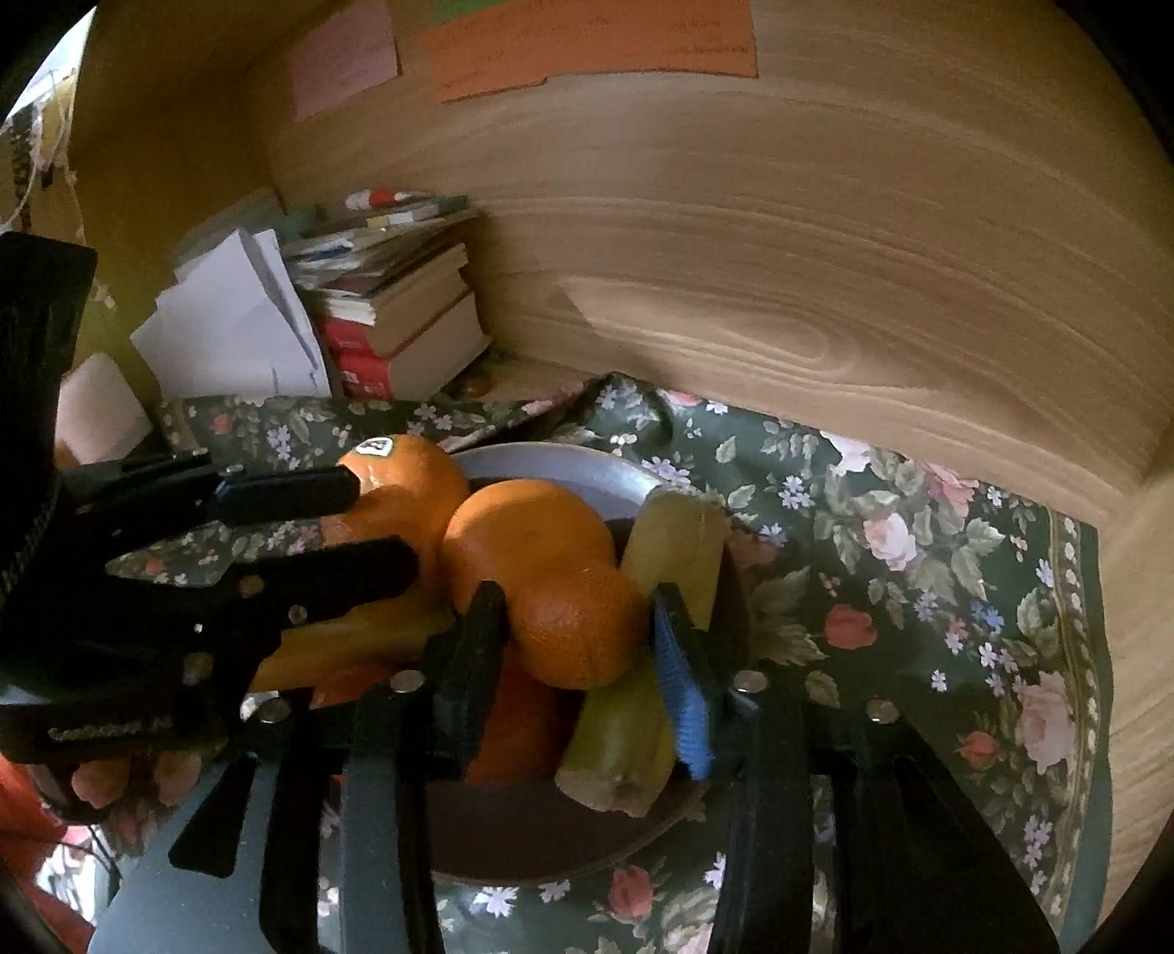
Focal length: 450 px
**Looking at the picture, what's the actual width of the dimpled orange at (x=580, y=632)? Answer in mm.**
34 millimetres.

